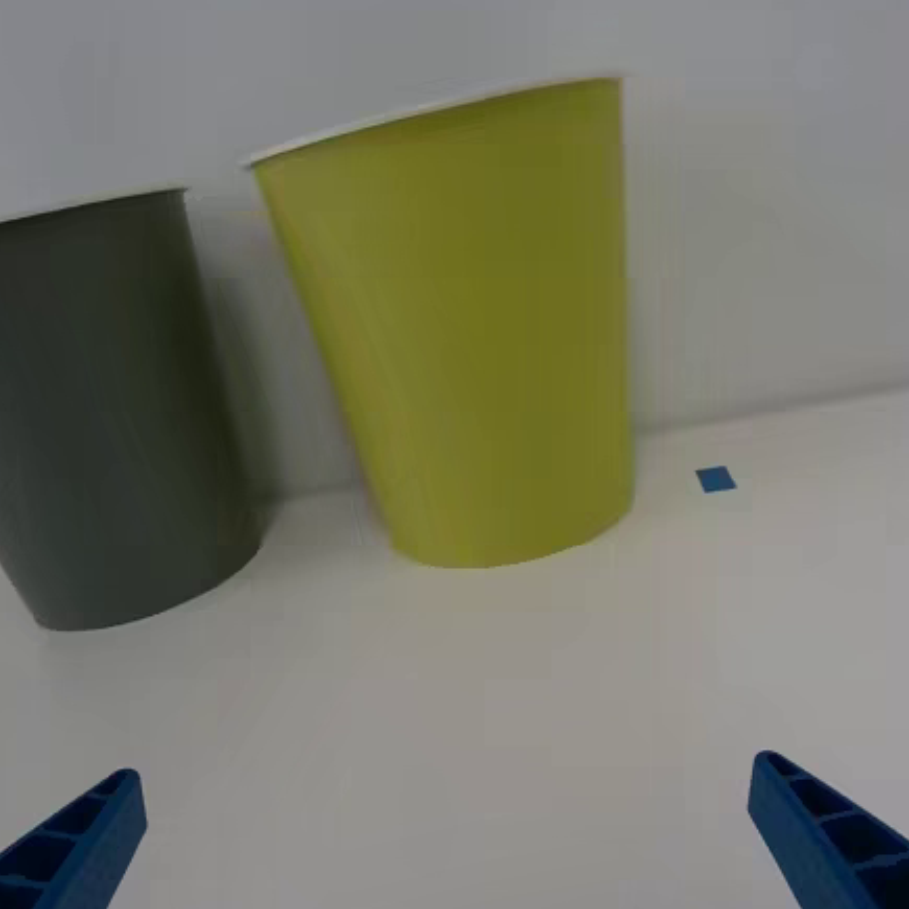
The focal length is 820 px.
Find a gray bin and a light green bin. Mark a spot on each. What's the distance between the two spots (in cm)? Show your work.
Gray bin: pixel (86, 421), depth ~ 44.7 cm
Light green bin: pixel (473, 329), depth ~ 40.0 cm
Difference in the image plane ~ 21.3 cm
Depth difference = 44.7 - 40.0 = 4.7 cm
Total distance = sqrt(difference in the image plane**2 + depth difference**2) = sqrt(21.3**2 + 4.7**2) = 21.8 cm
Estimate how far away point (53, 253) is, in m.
0.405
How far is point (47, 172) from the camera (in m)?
0.547
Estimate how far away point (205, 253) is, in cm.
56.9
